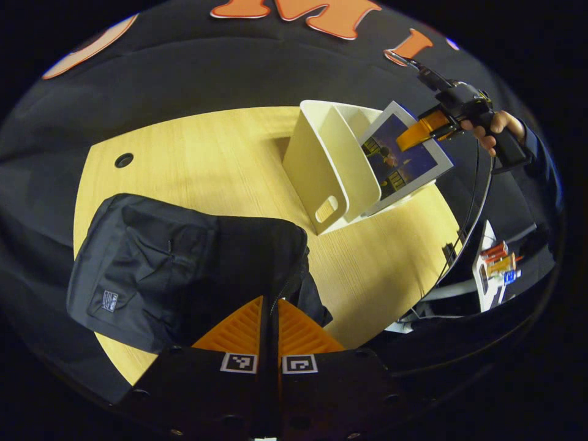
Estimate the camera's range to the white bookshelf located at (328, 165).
310 millimetres.

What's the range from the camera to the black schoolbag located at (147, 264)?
248 millimetres.

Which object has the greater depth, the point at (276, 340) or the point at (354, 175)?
The point at (354, 175).

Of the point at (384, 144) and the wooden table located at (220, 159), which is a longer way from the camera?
The wooden table located at (220, 159).

